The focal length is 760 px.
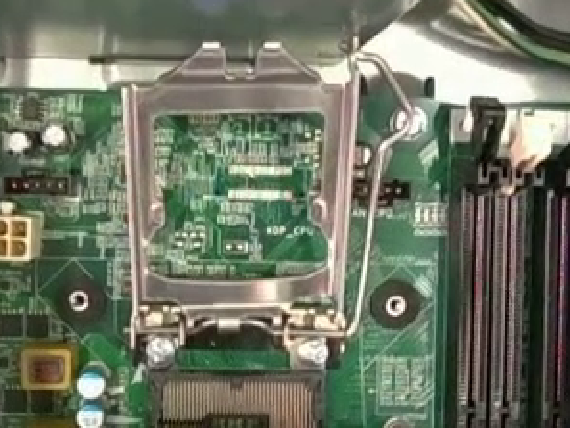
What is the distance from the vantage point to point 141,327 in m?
0.173

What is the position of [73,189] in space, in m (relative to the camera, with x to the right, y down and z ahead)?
(-0.050, -0.006, 0.174)

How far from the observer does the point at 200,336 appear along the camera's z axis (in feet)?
0.582

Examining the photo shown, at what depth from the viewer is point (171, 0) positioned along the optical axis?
0.408 feet

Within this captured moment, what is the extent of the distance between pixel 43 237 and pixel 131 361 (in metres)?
0.036

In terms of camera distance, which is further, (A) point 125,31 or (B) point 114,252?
(B) point 114,252

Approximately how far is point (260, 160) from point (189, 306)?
0.038 metres

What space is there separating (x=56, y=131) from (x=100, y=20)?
0.109 ft

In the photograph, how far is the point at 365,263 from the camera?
0.175 metres

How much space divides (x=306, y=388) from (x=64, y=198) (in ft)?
0.238

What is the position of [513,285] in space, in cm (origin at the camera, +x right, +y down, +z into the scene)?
(5.3, 1.7, 18.3)

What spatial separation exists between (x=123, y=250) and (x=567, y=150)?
0.104 meters

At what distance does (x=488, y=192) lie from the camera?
0.182 metres

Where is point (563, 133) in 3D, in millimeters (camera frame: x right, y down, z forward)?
(66, -19, 186)

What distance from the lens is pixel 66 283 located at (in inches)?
6.90

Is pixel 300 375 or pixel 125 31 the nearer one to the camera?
pixel 125 31

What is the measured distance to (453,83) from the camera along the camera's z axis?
19.5cm

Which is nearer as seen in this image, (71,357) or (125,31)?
(125,31)

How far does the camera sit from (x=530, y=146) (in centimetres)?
16.9

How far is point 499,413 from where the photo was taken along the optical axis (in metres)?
0.184

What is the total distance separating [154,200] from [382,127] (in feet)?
0.187
